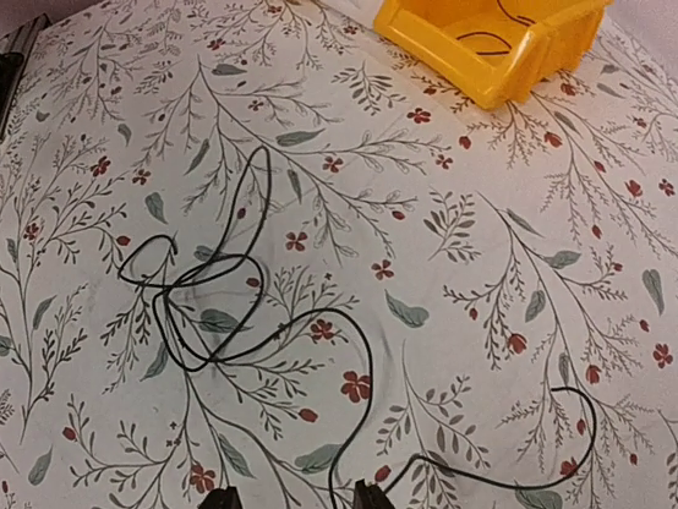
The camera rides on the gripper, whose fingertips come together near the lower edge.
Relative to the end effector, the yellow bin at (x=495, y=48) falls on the right.
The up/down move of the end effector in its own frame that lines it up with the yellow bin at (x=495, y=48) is 155mm up.
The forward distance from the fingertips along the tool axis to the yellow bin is 294mm.
